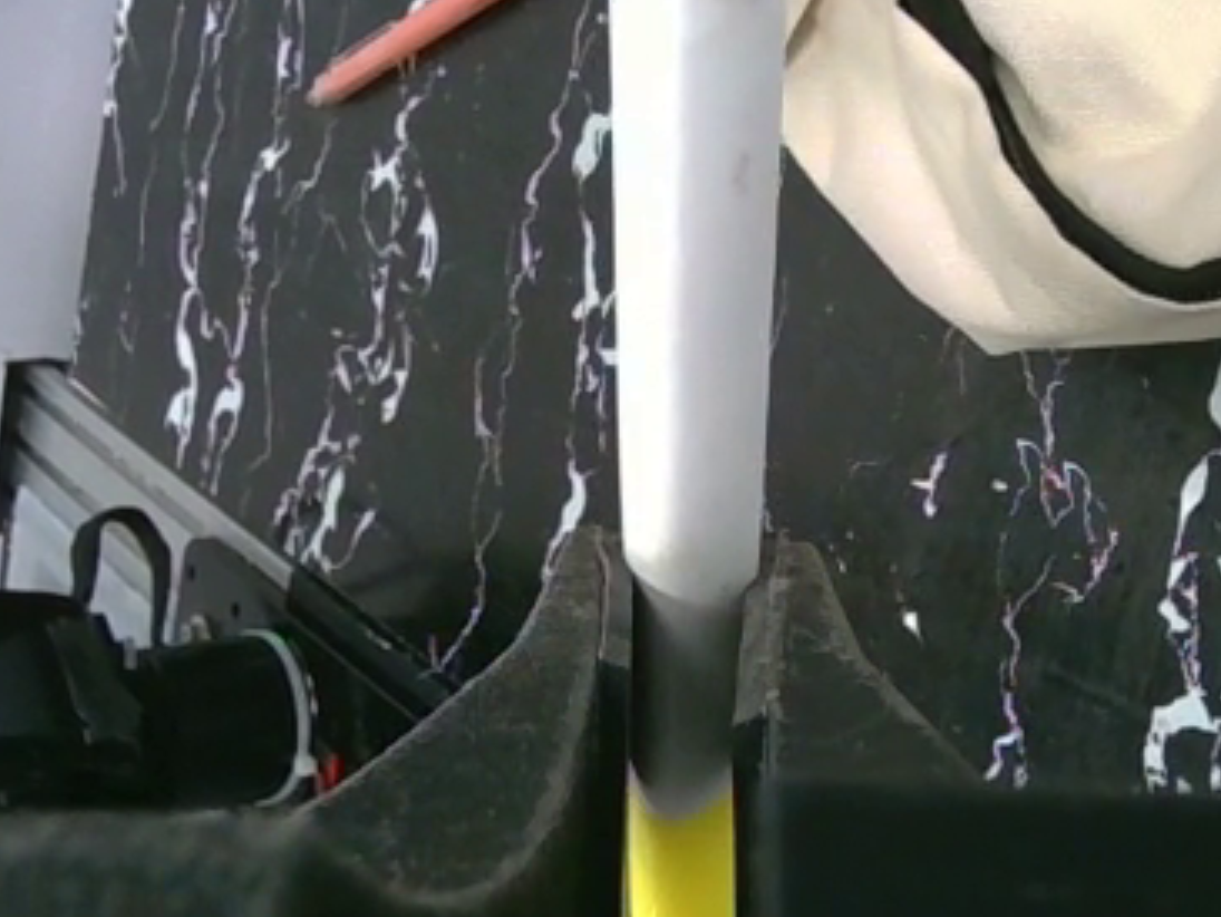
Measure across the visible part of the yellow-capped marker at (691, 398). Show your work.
Physical size ≈ 1.2 cm
Edge pixels: (617, 398), (764, 398)
Size in the image = 764 - 617 = 147 px
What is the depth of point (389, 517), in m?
0.51
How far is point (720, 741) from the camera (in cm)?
9.0
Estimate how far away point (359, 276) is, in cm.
52.6
